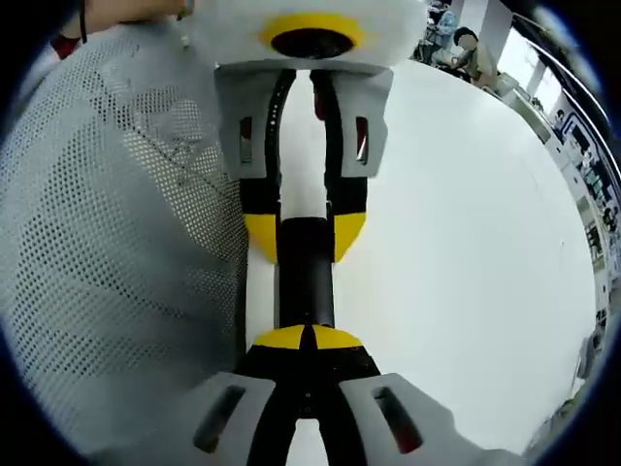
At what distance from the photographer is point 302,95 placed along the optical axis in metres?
0.27

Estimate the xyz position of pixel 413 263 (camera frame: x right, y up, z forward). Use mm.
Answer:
(91, -26, 158)

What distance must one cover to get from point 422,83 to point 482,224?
0.40 meters

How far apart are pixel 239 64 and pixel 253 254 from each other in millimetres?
136

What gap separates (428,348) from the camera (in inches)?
4.99

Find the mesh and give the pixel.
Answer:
[116,253]

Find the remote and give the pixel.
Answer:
(306,282)

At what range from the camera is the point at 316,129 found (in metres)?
0.23

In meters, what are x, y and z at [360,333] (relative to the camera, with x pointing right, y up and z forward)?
(0.039, -0.075, 0.136)

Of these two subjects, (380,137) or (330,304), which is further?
(330,304)

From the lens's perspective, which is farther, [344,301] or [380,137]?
[344,301]

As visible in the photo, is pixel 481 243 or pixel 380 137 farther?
pixel 481 243

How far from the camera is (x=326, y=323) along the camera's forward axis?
5.21 inches

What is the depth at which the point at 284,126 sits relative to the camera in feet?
0.76

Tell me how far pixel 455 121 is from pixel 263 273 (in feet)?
1.36

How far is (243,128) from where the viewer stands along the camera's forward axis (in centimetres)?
9.6

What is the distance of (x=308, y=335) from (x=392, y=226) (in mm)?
122

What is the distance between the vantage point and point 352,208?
12.3cm

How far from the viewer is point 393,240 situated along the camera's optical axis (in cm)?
16.8
